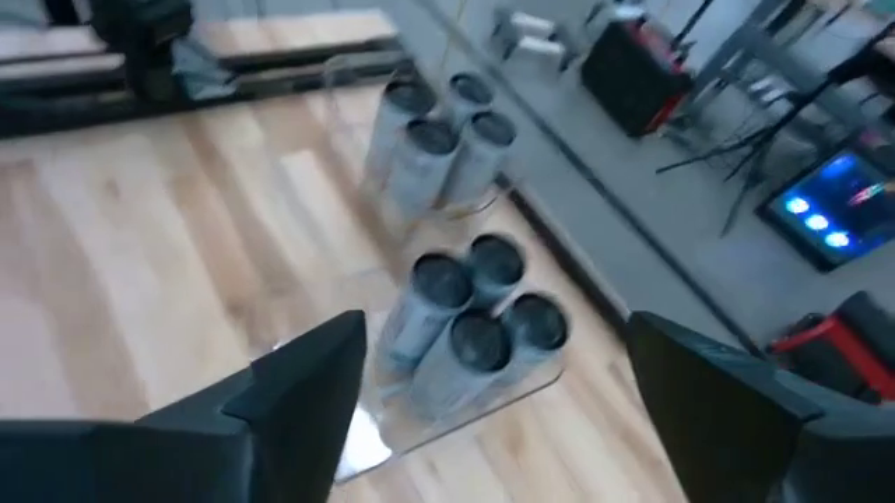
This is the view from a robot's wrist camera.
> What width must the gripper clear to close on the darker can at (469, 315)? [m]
0.052
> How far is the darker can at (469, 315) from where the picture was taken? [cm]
36.0
